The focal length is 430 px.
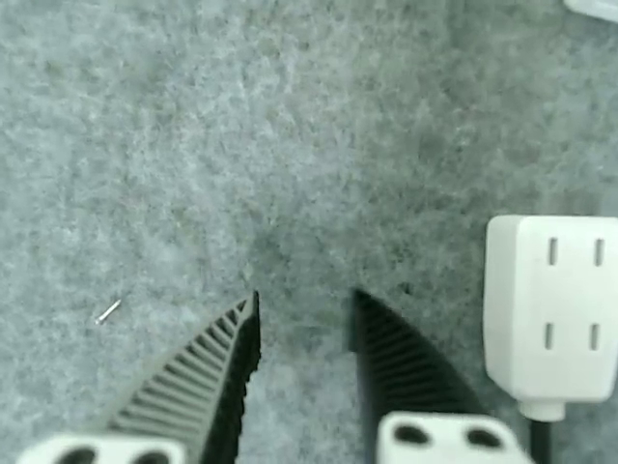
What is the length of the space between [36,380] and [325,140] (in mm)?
113

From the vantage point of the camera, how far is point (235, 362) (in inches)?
3.84

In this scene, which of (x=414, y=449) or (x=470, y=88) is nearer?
(x=414, y=449)

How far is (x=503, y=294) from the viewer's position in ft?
0.390

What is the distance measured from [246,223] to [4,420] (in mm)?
96

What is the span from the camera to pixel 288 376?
0.133 metres

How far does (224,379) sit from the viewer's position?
0.297ft

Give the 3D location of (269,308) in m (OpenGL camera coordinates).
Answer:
(-0.011, -0.023, -0.132)

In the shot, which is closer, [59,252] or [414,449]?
[414,449]

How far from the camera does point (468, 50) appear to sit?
128 millimetres

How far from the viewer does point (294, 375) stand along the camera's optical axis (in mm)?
133

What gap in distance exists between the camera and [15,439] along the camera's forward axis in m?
0.133

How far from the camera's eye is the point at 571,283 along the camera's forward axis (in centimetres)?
11.2

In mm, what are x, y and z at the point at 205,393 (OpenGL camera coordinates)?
(-20, -32, -86)

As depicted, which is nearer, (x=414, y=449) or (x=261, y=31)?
(x=414, y=449)

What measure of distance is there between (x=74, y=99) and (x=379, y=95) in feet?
0.291

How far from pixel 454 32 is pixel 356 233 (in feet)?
0.212

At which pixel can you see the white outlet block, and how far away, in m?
(552, 304), 0.112 m
